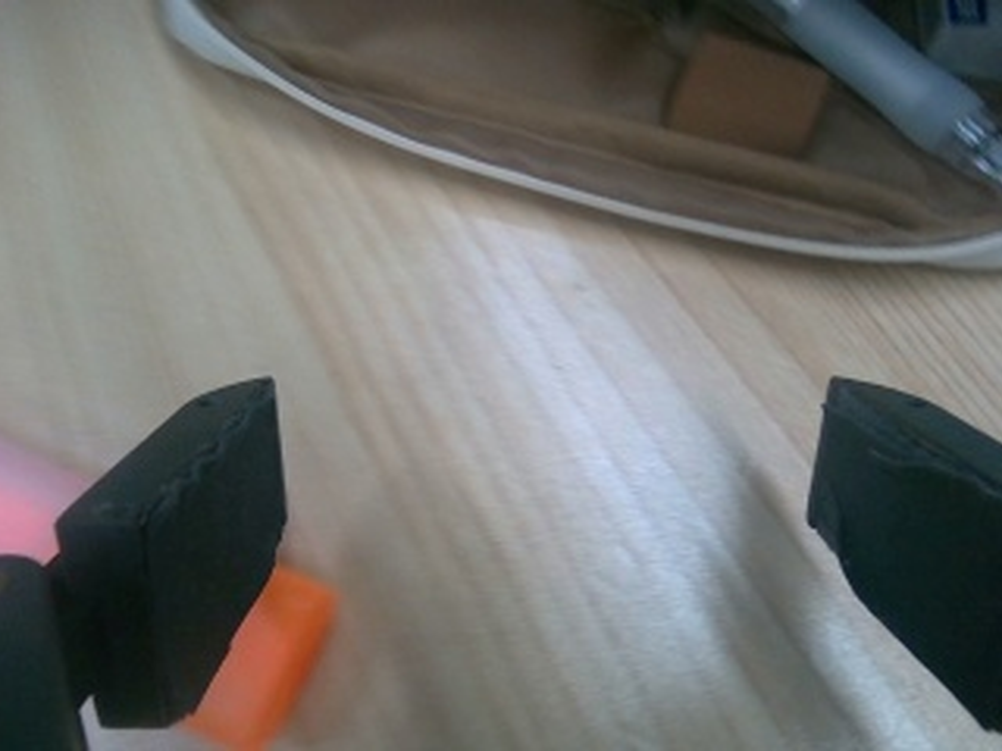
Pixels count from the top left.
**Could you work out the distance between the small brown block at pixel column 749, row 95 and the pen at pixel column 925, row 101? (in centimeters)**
3.1 cm.

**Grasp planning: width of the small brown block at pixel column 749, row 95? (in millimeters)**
26 mm.

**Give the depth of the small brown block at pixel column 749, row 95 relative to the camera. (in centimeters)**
13.1 cm.

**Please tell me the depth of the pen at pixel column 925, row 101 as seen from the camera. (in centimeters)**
12.5 cm.

